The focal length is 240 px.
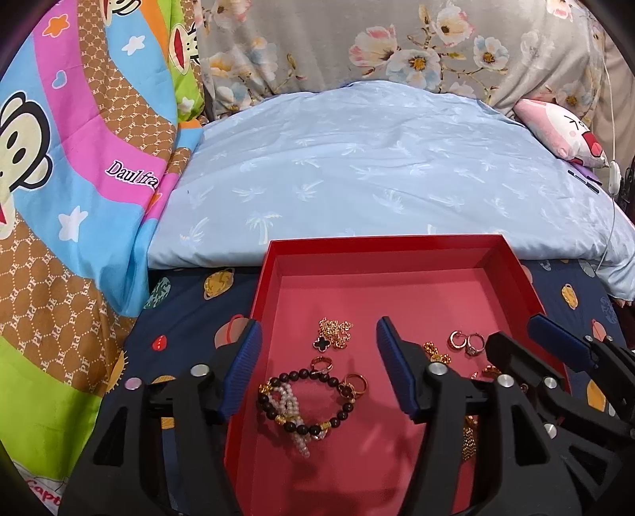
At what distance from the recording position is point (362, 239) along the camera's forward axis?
0.710 feet

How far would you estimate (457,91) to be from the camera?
68.8cm

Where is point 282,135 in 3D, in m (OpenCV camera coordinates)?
(-0.077, -0.265, 0.480)

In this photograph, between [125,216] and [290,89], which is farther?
[290,89]

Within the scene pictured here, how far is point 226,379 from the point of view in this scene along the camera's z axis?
2.85 inches

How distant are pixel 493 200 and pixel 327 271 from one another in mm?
260

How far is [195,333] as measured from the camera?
0.213 metres

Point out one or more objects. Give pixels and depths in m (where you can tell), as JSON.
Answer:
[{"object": "bright cartoon blanket", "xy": [79, 159]}, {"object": "pink plush", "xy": [564, 131]}, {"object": "red tray", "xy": [381, 248], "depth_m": 0.222}, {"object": "black clover chain", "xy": [333, 337]}, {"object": "light blue duvet", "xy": [377, 167], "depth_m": 0.342}, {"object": "gold ring", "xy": [359, 383]}]

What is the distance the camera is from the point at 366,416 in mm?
151

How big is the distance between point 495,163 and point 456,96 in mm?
587

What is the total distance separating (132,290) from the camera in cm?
24.0

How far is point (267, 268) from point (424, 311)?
0.486ft

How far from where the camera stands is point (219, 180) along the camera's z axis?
0.346 meters

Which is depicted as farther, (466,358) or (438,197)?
(438,197)

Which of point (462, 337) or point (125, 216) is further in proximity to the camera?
point (125, 216)

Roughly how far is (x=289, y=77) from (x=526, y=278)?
0.957 meters

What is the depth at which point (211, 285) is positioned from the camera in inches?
10.01

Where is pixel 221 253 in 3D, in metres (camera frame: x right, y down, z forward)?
(-0.103, -0.005, 0.247)
